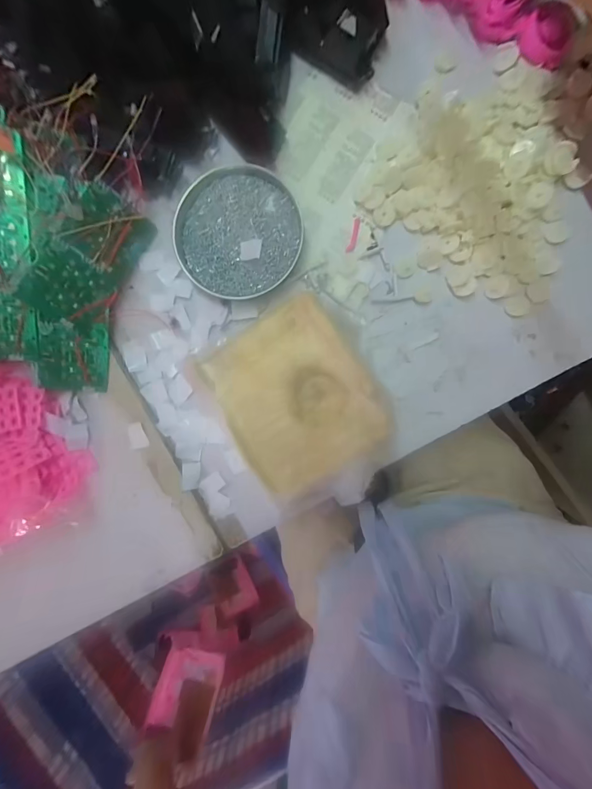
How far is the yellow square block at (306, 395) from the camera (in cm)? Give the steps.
Edges: (265, 312), (373, 467)
Physical size ≈ 20.2 cm
Size in pixels = sqrt((373 - 265)^2 + (467 - 312)^2) = 189 px
Focal length ≈ 330 px
Depth = focal length * physical size / size in pixels = 330 * 20.2 / 189 = 35.3 cm
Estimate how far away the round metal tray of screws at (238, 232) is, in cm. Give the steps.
Edges: (237, 165), (237, 301)
Physical size ≈ 14.6 cm
Size in pixels = 301 - 165 = 136 px
Depth = focal length * physical size / size in pixels = 330 * 14.6 / 136 = 35.4 cm
